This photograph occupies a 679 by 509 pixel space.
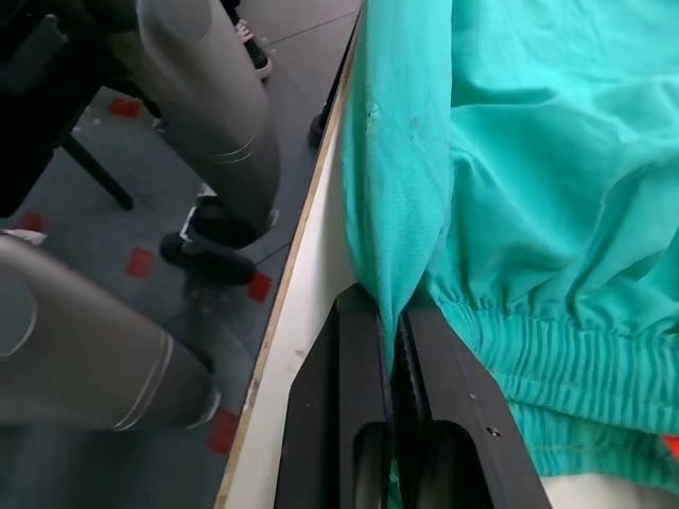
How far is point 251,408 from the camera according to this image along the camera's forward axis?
10.2 centimetres

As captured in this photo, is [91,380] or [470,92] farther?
[91,380]

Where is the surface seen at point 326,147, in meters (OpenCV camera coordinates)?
(-0.003, -0.032, 0.127)

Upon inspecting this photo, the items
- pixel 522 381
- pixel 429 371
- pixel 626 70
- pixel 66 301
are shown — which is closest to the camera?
pixel 429 371

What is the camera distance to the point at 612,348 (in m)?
0.11

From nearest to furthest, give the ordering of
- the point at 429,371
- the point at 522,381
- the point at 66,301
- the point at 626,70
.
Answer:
the point at 429,371 < the point at 522,381 < the point at 626,70 < the point at 66,301

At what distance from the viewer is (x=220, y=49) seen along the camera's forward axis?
12.10 inches

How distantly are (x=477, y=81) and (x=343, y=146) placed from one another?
5.7 centimetres

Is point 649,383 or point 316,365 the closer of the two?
point 316,365

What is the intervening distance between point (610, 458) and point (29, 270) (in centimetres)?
24.9

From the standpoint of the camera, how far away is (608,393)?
0.10 meters

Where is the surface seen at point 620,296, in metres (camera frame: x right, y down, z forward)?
(0.077, 0.012, 0.112)

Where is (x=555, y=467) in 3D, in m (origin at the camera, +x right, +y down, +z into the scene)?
(0.054, 0.053, 0.102)

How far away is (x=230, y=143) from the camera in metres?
0.37

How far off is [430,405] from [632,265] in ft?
0.28

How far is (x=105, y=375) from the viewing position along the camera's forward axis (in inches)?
10.14

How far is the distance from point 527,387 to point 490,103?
87 mm

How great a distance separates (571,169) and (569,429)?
7.1 centimetres

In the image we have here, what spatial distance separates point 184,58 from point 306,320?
10.02 inches

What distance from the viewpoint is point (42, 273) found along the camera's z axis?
0.21 meters

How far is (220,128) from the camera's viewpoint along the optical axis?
35.1 centimetres

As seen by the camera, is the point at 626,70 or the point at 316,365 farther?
the point at 626,70

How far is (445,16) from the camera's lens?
0.12 metres
